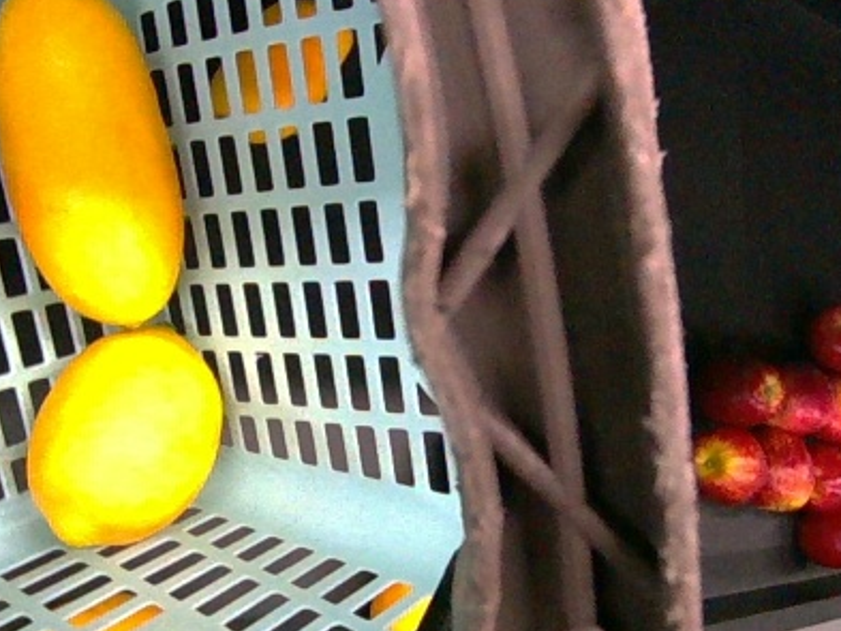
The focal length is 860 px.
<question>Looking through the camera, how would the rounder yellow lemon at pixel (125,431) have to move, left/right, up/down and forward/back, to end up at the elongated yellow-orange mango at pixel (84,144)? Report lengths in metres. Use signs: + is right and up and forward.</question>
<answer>-0.004, 0.088, -0.024</answer>
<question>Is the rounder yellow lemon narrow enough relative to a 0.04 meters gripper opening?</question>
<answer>no</answer>
